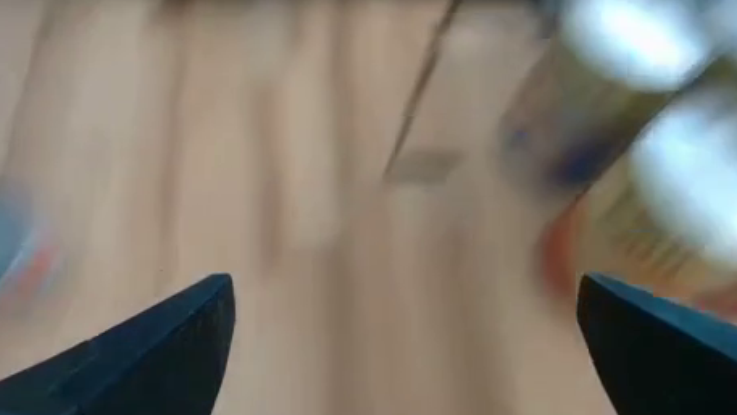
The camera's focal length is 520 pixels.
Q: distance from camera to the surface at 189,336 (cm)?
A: Approximately 8.3 centimetres.
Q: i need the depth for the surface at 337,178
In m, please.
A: It's about 0.459 metres away.
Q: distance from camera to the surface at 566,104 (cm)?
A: 25.3 centimetres, roughly.
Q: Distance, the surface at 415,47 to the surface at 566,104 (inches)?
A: About 12.7 inches.
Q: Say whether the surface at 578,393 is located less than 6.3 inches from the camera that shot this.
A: no
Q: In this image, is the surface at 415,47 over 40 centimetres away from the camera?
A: yes
